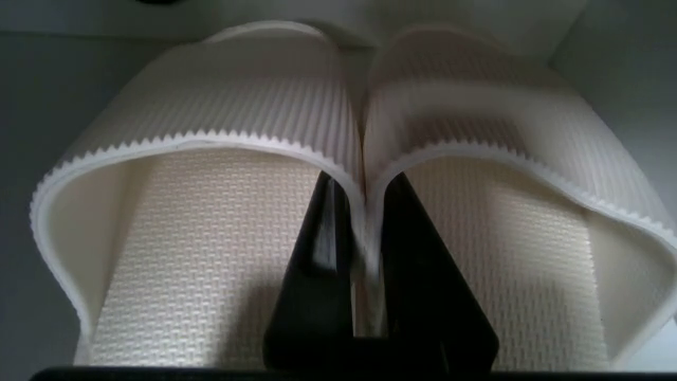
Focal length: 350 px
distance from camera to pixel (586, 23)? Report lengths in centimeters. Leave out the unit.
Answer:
18.2
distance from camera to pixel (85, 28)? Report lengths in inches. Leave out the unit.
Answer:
8.2
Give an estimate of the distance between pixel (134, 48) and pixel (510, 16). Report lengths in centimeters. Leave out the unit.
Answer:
22.3
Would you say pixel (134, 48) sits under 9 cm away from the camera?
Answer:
No
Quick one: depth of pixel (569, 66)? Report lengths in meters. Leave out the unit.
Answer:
0.195
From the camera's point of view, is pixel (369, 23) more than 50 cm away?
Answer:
No
